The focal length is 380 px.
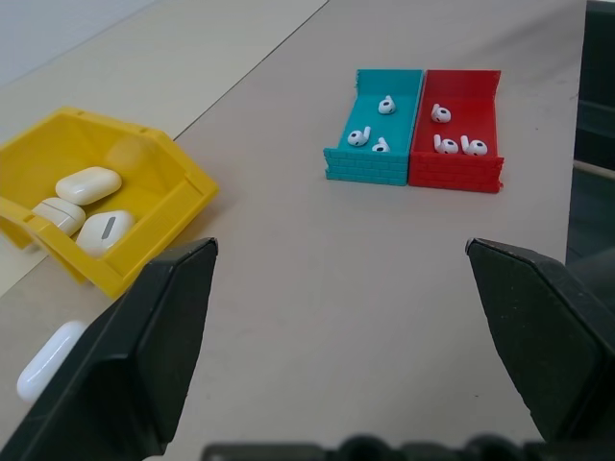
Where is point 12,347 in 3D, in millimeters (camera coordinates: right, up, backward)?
(-205, -79, -258)

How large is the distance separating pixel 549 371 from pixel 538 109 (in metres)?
0.370

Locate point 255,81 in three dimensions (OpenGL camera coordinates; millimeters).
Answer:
(-66, 191, -474)

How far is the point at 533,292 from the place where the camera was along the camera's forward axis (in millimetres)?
75

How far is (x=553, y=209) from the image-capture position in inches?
10.93

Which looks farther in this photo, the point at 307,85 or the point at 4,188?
the point at 307,85

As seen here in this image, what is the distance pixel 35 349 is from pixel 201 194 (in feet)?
0.513

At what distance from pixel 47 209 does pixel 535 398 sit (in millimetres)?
370

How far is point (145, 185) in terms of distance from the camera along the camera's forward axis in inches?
13.44

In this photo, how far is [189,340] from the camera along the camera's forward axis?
7.9cm

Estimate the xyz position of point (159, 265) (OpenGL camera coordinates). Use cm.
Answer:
(-3.0, -0.7, -7.6)

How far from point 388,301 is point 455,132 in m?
0.193

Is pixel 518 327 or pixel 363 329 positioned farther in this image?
pixel 363 329

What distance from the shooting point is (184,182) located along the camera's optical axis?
0.291m

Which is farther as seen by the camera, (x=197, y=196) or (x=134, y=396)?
(x=197, y=196)

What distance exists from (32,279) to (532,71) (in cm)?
52.1

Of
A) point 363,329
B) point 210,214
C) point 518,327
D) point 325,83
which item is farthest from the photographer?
point 325,83

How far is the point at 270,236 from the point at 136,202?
0.135m

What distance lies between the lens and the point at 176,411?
0.072m

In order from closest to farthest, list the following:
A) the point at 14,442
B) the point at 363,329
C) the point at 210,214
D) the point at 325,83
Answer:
1. the point at 14,442
2. the point at 363,329
3. the point at 210,214
4. the point at 325,83

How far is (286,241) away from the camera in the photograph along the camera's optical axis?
28.9cm

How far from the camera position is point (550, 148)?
12.70 inches

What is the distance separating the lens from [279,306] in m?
0.252
